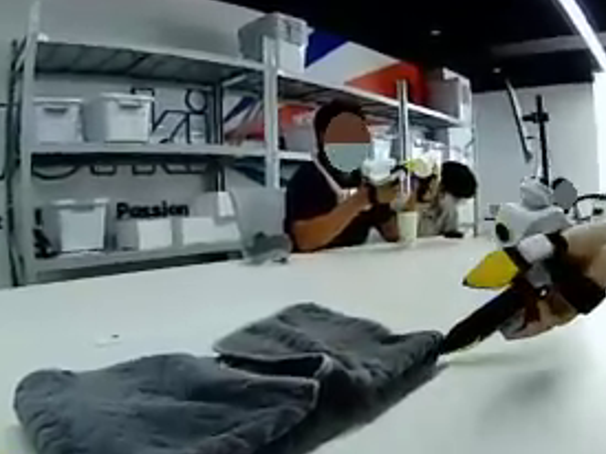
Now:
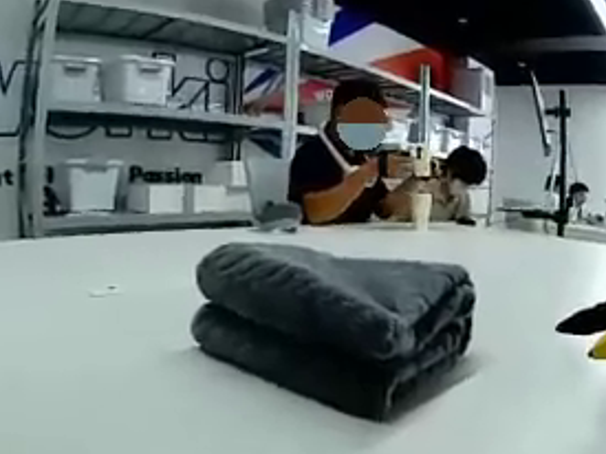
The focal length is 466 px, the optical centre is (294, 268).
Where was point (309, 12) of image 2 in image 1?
[283, 37]
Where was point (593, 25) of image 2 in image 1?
[565, 25]
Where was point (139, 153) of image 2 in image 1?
[125, 189]
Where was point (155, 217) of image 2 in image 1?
[145, 252]
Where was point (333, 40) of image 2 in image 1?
[309, 63]
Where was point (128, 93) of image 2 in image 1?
[110, 131]
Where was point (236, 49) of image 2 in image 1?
[214, 79]
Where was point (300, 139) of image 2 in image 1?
[288, 166]
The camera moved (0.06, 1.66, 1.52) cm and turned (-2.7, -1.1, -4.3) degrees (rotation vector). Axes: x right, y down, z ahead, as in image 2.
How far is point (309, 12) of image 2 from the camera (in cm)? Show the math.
In image 1: (283, 37)
Lens distortion: too large to triangulate
Estimated depth ≈ 281.6 cm
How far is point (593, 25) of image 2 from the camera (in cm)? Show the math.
In image 1: (565, 25)
Lens distortion: too large to triangulate
Estimated depth ≈ 379.0 cm
